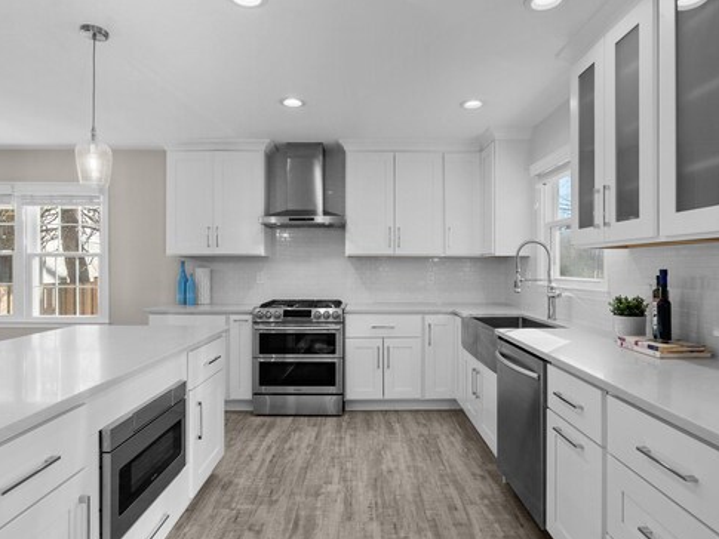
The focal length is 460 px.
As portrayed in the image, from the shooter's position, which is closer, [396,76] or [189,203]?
[396,76]

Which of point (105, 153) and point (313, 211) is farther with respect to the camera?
point (313, 211)

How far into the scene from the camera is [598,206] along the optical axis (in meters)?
2.07

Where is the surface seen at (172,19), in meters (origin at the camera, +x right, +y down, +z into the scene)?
(-0.87, -1.16, 2.14)

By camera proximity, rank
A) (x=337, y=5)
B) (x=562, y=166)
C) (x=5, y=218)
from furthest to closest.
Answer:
(x=5, y=218) → (x=562, y=166) → (x=337, y=5)

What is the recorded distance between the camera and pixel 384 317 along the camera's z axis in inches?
159

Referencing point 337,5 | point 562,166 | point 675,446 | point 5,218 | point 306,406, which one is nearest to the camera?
point 675,446

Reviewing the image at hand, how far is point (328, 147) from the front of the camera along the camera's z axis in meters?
4.52

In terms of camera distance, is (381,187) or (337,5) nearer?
(337,5)

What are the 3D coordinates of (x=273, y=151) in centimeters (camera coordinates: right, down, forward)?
(-85, -116, 452)

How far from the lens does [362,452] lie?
316cm

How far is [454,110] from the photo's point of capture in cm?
338

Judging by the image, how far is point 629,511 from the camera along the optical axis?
1381 millimetres

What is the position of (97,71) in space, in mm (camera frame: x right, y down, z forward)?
(-1552, -1172, 2729)

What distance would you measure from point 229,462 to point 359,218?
230 cm

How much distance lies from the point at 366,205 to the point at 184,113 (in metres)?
1.69

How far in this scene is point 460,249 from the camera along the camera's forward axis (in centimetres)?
426

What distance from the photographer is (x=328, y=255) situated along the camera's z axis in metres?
4.62

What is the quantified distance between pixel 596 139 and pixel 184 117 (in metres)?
2.95

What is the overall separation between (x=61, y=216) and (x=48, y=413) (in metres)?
4.26

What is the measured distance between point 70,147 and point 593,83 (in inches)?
183

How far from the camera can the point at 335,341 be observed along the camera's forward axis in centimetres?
395

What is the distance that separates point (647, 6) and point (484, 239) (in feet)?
8.39
